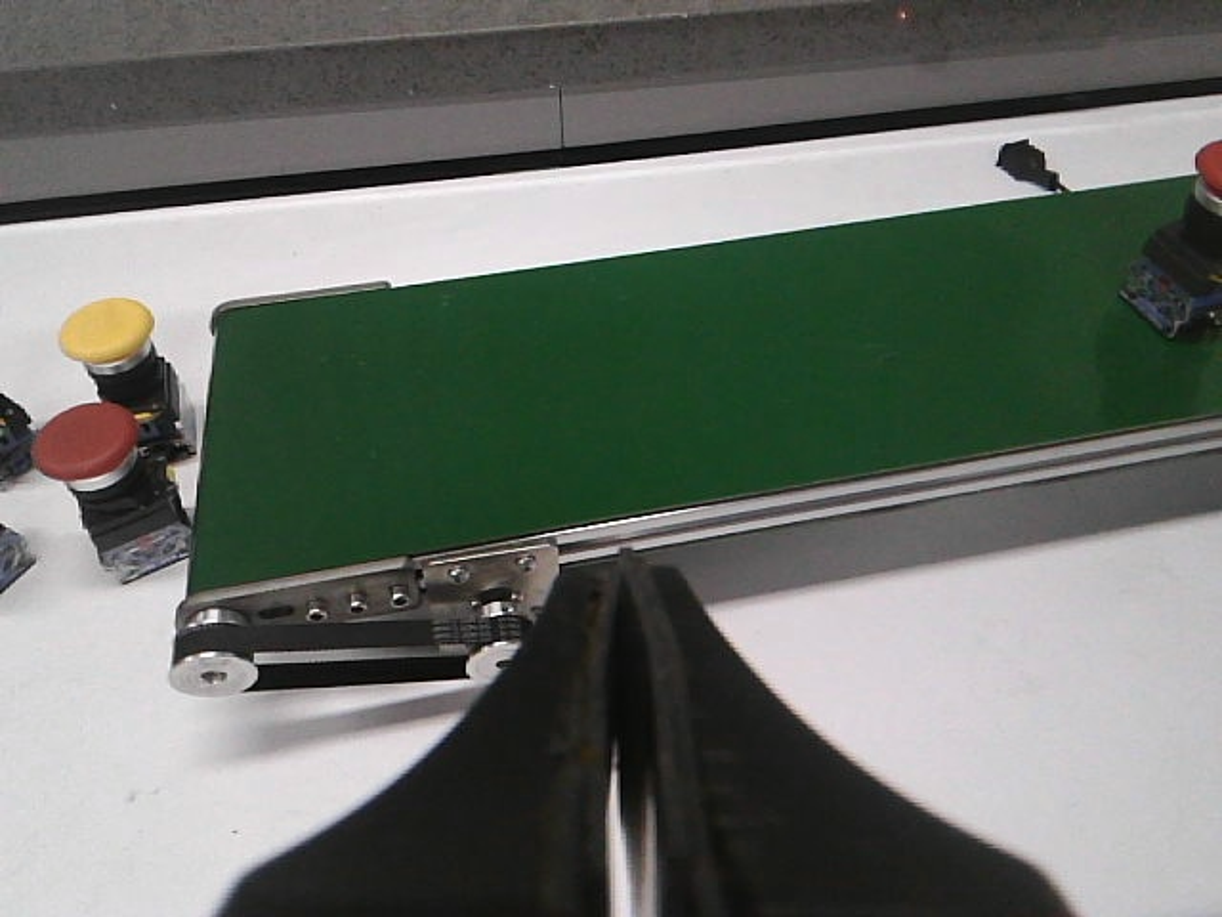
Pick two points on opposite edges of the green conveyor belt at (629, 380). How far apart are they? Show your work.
Physical span ~ 39.5 cm
Opposite edges: (205, 452), (1118, 298)
Apparent span = sqrt((1118 - 205)**2 + (452 - 298)**2) = 926 px
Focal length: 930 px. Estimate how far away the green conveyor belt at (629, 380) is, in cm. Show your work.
Depth = focal length * physical span / apparent span = 930 * 39.5 / 926 = 39.7 cm
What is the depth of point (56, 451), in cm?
35.9
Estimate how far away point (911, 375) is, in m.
0.39
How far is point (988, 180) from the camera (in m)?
0.60
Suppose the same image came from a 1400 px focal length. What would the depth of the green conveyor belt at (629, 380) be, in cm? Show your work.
Depth = focal length * physical span / apparent span = 1400 * 39.5 / 926 = 59.7 cm
